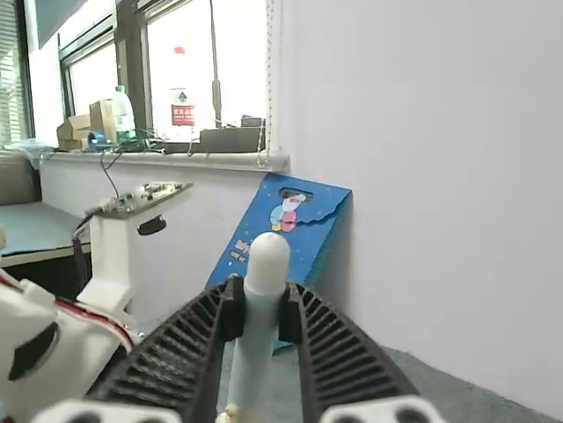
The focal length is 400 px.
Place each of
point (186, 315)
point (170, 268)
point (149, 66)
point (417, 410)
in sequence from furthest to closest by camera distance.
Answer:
point (149, 66), point (170, 268), point (186, 315), point (417, 410)

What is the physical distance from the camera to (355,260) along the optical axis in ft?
1.960

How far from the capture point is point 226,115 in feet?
3.306

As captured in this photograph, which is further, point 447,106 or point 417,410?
point 447,106

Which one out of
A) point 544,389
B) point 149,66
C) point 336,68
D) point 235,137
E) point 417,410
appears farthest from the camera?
point 149,66

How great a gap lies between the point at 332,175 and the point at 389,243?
13.8cm

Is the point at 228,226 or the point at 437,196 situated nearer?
the point at 437,196

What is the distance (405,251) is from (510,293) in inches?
5.27

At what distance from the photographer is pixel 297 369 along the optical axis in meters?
0.515

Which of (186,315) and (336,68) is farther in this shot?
(336,68)

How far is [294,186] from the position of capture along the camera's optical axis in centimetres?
66.0

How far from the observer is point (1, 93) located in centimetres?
234.2

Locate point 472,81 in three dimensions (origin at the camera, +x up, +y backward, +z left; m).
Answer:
(0.148, -0.453, -0.207)

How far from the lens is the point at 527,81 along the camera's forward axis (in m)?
0.414

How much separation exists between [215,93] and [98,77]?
3.770ft

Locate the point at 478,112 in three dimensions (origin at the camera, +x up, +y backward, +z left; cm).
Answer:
(11.3, -45.1, -21.3)

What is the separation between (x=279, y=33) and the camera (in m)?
0.673

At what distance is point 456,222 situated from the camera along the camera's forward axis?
0.482 m

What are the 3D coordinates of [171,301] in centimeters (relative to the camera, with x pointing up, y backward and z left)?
(-25.4, -112.4, 33.4)

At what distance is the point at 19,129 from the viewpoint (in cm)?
242.6

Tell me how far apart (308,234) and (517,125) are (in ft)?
0.987

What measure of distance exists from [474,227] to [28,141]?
2.617m

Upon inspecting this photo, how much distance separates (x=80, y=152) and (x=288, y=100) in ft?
4.247
